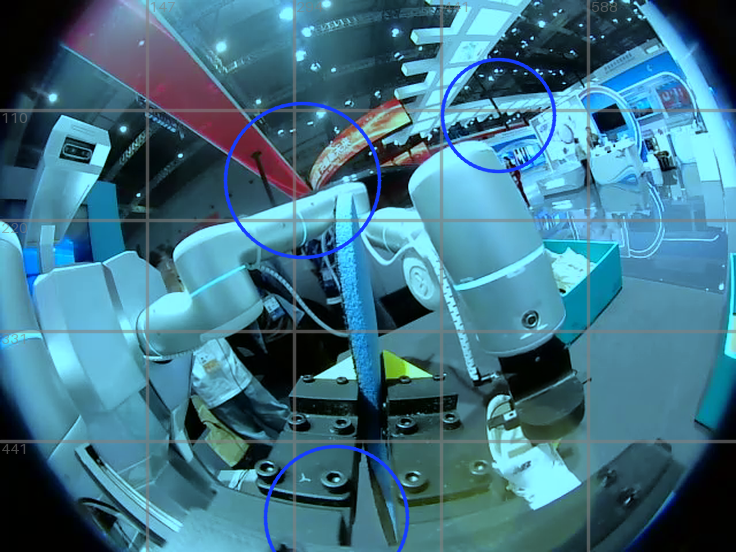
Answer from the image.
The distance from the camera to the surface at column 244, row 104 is 4.25 meters.
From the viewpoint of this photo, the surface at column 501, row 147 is 6.02 meters away.
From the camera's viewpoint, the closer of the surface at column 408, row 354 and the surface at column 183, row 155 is the surface at column 408, row 354.
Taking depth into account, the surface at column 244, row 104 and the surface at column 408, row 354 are 6.25 meters apart.
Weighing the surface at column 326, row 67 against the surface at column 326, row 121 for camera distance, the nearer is the surface at column 326, row 67.
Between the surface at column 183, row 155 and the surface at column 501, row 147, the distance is 8.97 meters.
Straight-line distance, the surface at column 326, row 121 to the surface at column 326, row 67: 1.88 meters.
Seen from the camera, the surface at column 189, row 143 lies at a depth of 4.14 meters.
